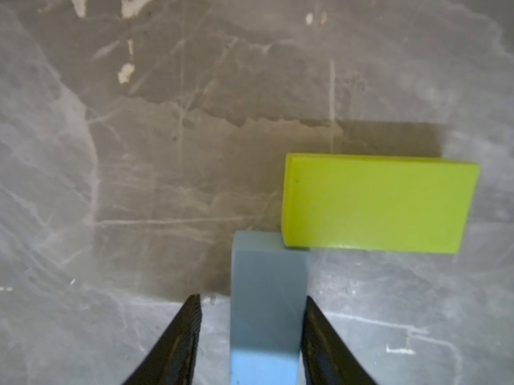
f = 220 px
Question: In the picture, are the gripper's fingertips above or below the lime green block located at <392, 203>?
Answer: Below.

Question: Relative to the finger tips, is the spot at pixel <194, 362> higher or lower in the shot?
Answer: Lower.

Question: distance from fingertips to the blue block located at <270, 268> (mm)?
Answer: approx 29 mm

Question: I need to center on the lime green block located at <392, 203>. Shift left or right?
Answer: Right.

